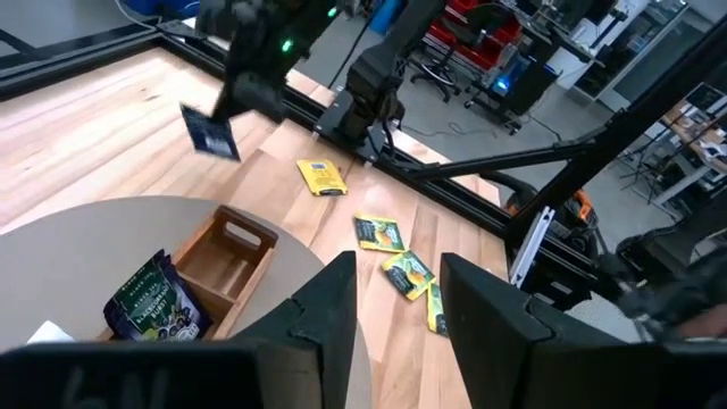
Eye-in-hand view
With columns numbered from the right edge, is the column shift that would bring the wooden tray at (220, 260) to the centre positive or negative? -> Negative.
If we cropped this photo down to only its left half, would the wooden tray at (220, 260) still be in it? -> Yes.
